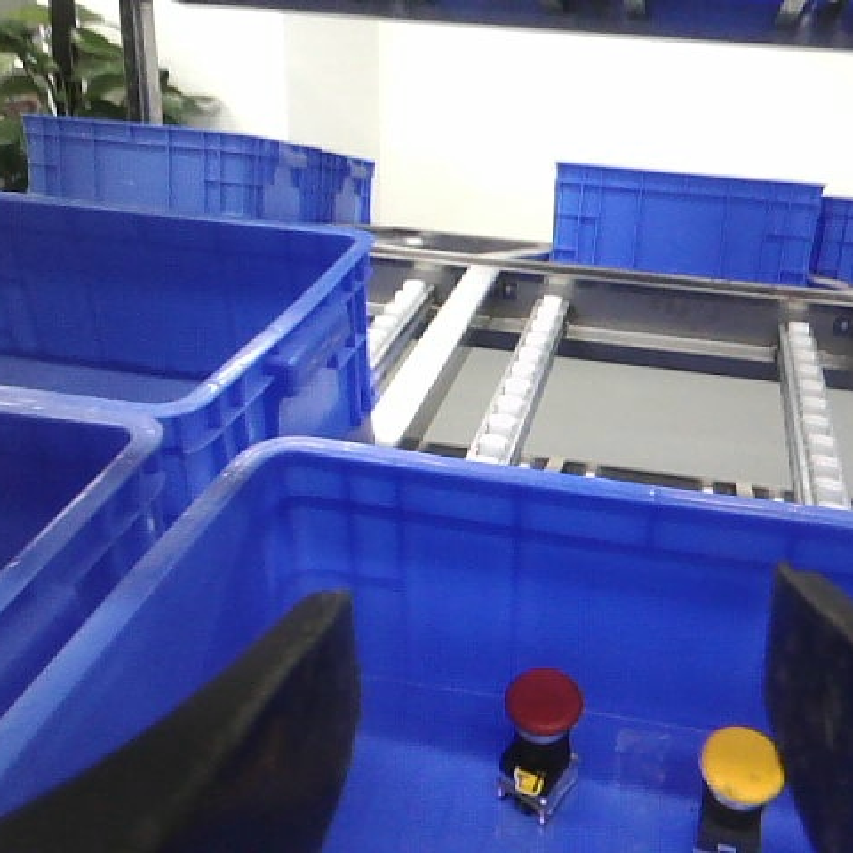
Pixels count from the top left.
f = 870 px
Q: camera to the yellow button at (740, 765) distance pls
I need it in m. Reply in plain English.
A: 0.399 meters or so.
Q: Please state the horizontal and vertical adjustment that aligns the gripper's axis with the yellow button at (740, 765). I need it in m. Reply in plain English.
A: Move the gripper 0.086 meters to the right and 0.221 meters down.
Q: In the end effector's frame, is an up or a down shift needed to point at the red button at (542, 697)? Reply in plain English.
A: In the end effector's frame, pointing straight at the red button at (542, 697) requires the gripper to move down.
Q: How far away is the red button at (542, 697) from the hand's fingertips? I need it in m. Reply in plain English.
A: Roughly 0.331 meters.
